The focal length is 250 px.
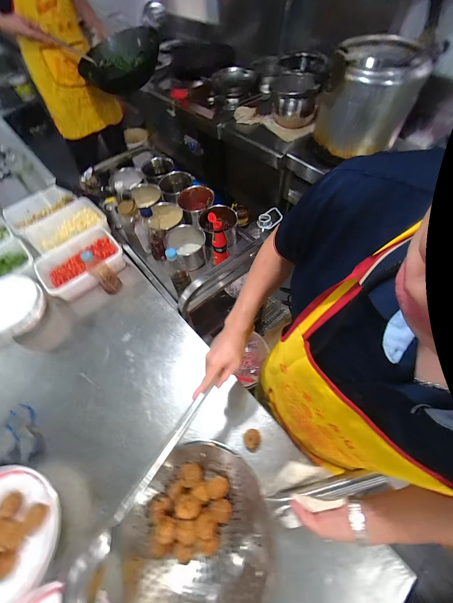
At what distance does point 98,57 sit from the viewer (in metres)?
1.379

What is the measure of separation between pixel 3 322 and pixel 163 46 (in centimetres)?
236.0

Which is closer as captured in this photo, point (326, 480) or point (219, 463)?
point (326, 480)

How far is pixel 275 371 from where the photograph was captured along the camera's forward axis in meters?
0.500

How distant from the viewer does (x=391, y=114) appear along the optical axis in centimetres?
93.5

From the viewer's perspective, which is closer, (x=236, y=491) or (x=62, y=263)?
(x=236, y=491)

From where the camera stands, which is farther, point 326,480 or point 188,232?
point 188,232

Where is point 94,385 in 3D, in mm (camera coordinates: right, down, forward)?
(-381, 241, 713)

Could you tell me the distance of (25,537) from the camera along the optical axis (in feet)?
1.649

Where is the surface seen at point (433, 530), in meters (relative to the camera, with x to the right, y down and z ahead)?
(0.313, 0.348, 0.374)

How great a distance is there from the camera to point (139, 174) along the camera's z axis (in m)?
1.175

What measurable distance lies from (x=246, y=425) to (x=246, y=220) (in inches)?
62.59

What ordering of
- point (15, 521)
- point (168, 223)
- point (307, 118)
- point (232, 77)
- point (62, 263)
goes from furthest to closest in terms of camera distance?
point (232, 77) > point (307, 118) > point (168, 223) > point (62, 263) > point (15, 521)

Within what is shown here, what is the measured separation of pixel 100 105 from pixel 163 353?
1.680m

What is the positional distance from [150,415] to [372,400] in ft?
1.909

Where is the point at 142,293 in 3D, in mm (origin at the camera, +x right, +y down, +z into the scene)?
(-287, -28, 844)

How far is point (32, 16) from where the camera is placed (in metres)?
1.186

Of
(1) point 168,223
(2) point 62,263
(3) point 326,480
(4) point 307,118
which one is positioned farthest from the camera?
(4) point 307,118

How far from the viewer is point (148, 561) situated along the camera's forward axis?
488 millimetres

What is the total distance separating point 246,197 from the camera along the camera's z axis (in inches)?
59.38

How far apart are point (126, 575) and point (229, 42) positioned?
3.056 meters

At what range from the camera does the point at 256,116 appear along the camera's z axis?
4.329ft

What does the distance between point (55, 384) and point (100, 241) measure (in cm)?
49.4
